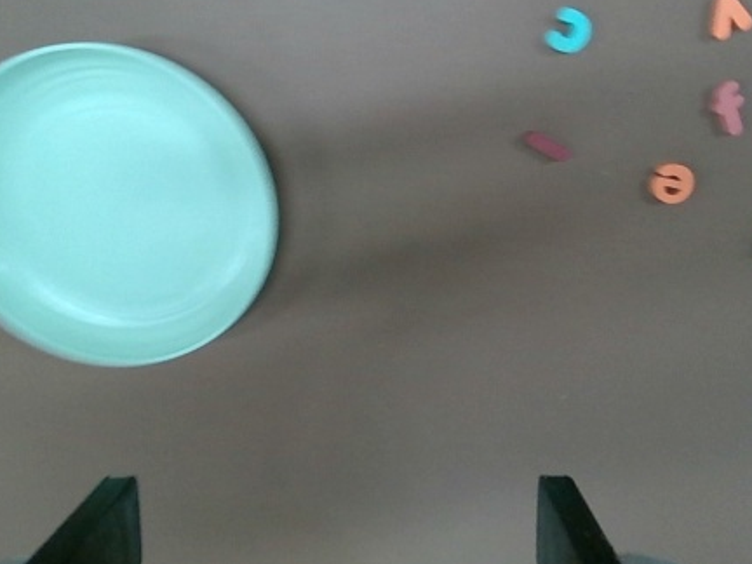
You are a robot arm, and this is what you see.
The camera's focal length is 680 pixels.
### How far should the hand move laterally to line up with the green plate at 101,194? (in m) Reply in plain English.
0.163 metres left or so.

### What forward distance along the tool axis separates the fingertips from the green plate at 101,194? (in m) Reply in plain English.
0.255 metres from the fingertips.

### Robot, how far up or down in your own frame do you need to shift to line up with the green plate at 101,194? (in m) Reply in plain English.
Go 0.066 metres up.

